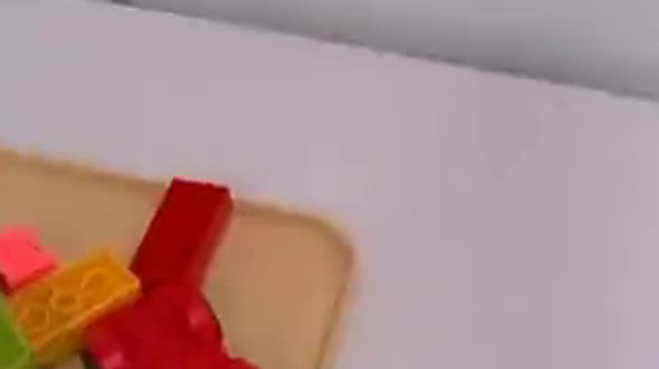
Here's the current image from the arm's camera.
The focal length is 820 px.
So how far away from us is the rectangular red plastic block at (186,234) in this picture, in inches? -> 16.4 in
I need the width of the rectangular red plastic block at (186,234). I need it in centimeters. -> 3.6 cm
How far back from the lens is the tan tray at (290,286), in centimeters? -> 42.4 cm
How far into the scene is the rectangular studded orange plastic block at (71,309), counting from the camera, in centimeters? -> 38.3 cm
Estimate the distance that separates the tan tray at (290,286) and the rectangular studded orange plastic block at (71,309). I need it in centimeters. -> 10.8 cm
